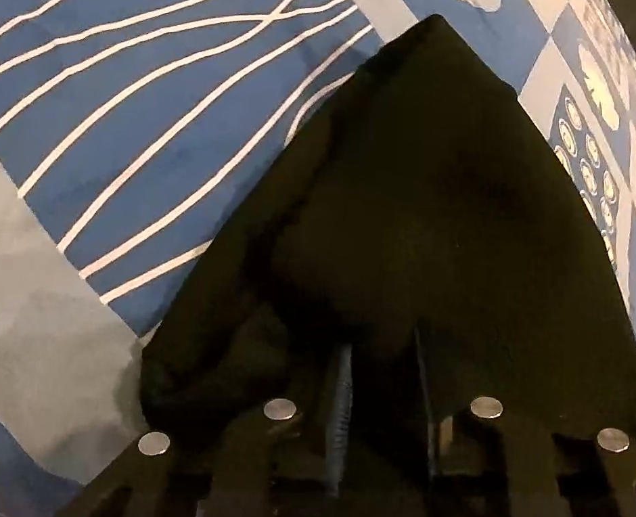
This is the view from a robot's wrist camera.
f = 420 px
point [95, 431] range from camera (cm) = 8.3
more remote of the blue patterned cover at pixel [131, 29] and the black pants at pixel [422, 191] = black pants
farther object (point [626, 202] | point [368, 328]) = point [626, 202]
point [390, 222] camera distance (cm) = 12.9
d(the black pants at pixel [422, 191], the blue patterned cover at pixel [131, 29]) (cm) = 10.8
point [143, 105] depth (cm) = 9.9
